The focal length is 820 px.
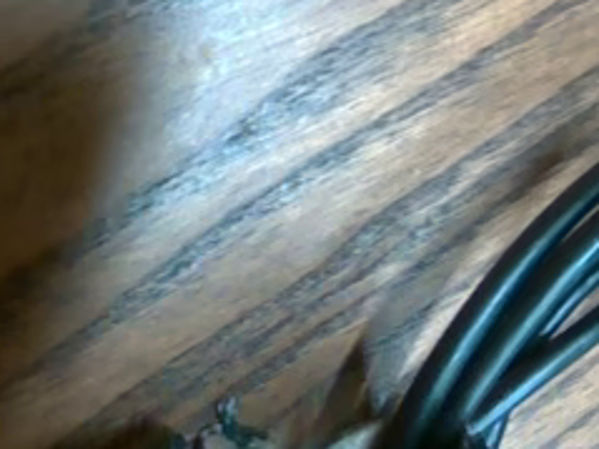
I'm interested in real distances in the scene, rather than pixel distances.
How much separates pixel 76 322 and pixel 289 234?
0.026m

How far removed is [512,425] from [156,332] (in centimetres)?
5.3

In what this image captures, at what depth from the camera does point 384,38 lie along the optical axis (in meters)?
0.096

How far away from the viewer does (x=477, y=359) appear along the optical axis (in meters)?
0.104

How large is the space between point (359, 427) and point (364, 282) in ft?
0.064

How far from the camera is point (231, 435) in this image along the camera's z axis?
0.331 ft

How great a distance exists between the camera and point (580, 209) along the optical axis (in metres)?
0.105

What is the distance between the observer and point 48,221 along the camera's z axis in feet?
0.289

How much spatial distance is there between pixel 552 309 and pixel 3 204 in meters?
0.067

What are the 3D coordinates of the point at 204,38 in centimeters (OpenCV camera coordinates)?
(-1.0, -2.0, 8.9)

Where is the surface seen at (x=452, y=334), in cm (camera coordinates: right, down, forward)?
(2.0, 1.4, 10.4)

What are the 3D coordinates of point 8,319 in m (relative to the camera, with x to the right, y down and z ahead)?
(-0.031, 0.010, 0.089)

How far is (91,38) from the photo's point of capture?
8.5cm

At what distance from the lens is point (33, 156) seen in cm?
8.6

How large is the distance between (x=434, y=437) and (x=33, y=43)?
6.7 cm

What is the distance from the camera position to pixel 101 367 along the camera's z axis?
94mm

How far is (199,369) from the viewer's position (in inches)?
3.84
